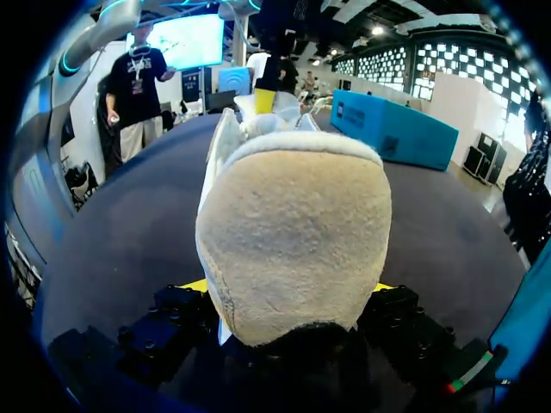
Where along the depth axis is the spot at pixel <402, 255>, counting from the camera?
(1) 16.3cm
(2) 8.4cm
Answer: 1
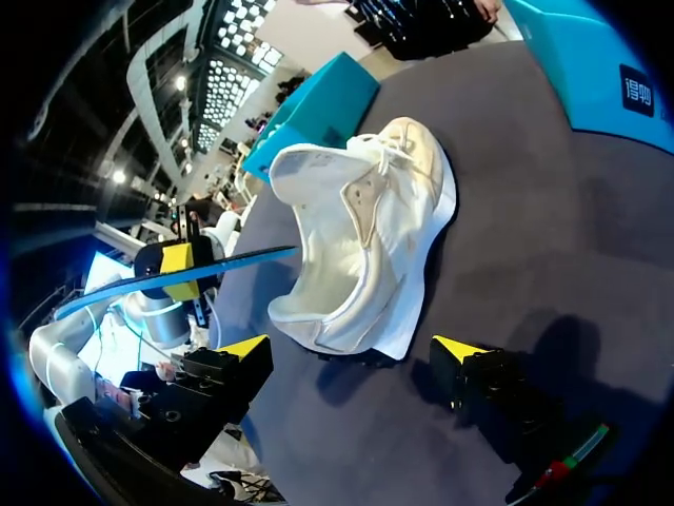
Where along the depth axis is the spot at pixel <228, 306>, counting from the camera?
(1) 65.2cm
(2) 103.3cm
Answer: 1
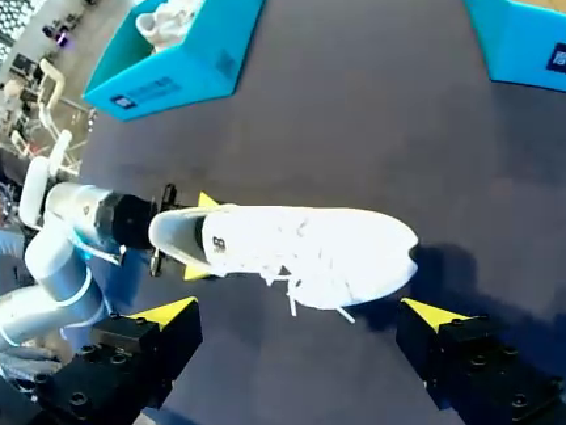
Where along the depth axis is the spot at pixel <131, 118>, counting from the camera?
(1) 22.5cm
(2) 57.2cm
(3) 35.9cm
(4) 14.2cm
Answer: 2
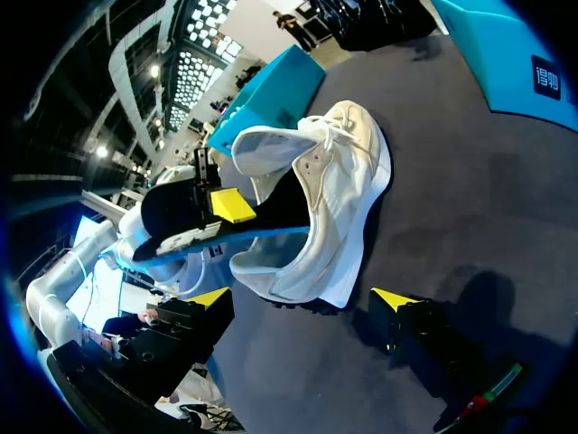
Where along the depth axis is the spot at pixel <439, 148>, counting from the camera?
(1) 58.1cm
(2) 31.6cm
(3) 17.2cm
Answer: 3
